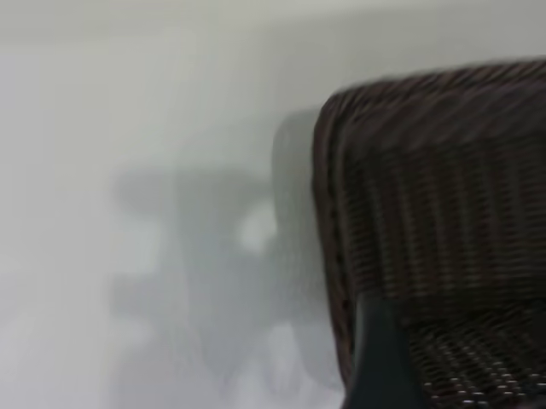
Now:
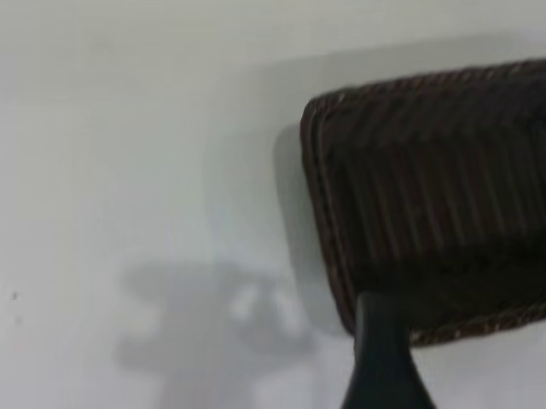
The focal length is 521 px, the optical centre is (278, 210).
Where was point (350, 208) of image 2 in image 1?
[367, 229]
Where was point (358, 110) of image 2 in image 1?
[395, 110]
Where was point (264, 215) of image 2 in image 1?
[254, 232]
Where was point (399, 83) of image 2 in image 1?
[460, 74]
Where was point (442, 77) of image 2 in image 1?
[516, 71]
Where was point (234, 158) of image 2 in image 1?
[219, 156]
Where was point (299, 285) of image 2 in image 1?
[295, 325]
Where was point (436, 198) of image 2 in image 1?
[477, 219]
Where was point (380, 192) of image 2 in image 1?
[406, 209]
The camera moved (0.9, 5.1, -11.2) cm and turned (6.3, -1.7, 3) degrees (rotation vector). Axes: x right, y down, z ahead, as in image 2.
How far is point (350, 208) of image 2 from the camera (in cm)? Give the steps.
Match in image 1: (367, 229)
Lens distortion: small
With the camera's turn undone = (367, 229) rotated by (-6.3, 1.7, -3) degrees = (386, 282)
Parallax in y = 282 - 208 = 74 px
Pixels from centre = 282 - 210 = 72 px
Depth = (focal length * move down - pixels from centre * move ahead) / parallax = (521 * 5.1 - 72 * (-11.2)) / 74 = (2657.1 - (-806.4)) / 74 = 3463.5 / 74 = 46.8 cm
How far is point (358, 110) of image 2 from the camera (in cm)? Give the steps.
Match in image 1: (395, 110)
Lens distortion: small
With the camera's turn undone = (395, 110) rotated by (-6.3, 1.7, -3) degrees = (406, 162)
Parallax in y = 162 - 110 = 52 px
Pixels from centre = 162 - 210 = -48 px
Depth = (focal length * move down - pixels from centre * move ahead) / parallax = (521 * 5.1 - (-48) * (-11.2)) / 52 = (2657.1 - 537.6) / 52 = 2119.5 / 52 = 40.8 cm
